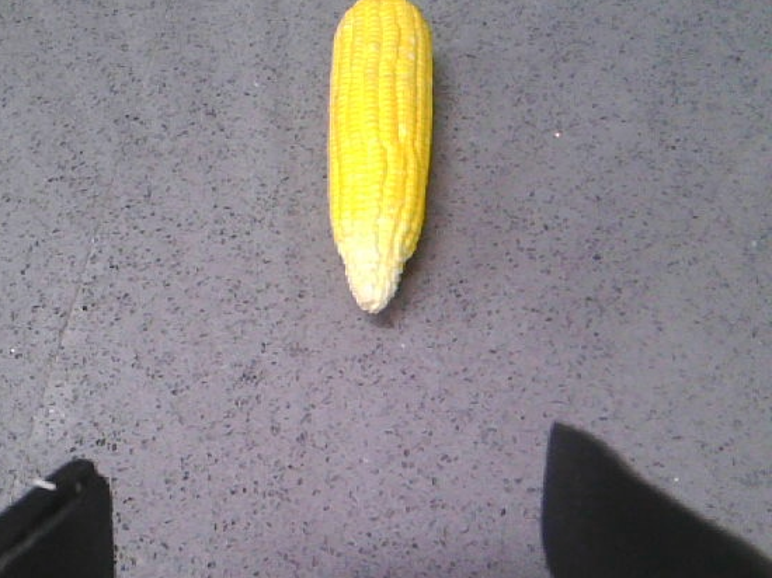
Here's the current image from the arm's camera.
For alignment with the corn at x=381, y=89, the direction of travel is right.
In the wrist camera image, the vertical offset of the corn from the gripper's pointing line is 2.2 inches up.
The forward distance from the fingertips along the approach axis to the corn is 9.4 inches.
